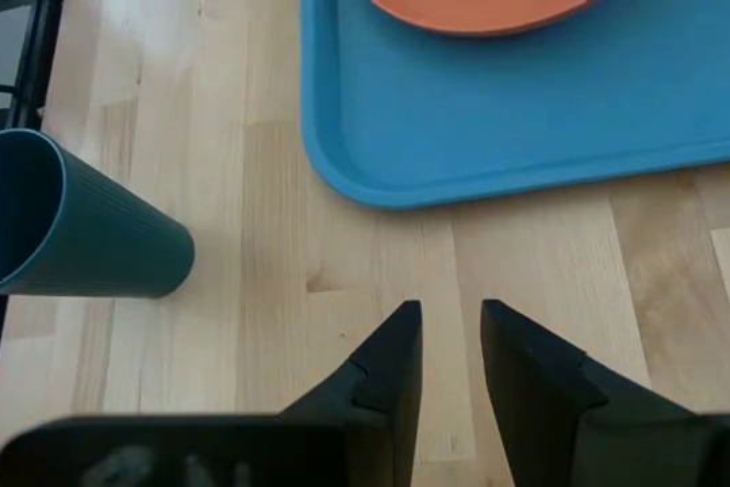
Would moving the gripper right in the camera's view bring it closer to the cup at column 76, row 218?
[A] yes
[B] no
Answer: B
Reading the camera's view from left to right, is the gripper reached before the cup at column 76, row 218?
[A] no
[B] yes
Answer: A
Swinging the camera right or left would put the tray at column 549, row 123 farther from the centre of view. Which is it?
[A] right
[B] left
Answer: B
